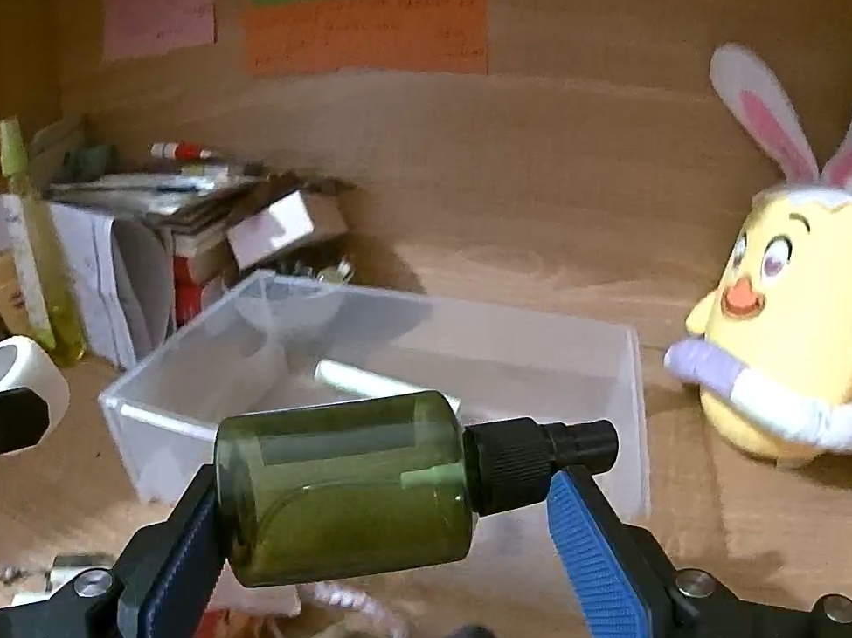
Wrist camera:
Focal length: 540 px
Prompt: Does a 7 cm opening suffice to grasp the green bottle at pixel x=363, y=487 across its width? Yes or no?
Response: yes

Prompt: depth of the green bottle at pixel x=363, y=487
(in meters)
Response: 0.104 m

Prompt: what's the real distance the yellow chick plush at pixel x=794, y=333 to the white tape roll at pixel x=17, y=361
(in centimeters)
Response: 35.7 cm

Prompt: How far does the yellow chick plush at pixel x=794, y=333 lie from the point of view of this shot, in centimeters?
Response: 23.6 cm

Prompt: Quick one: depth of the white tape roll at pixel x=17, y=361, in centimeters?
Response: 14.8 cm

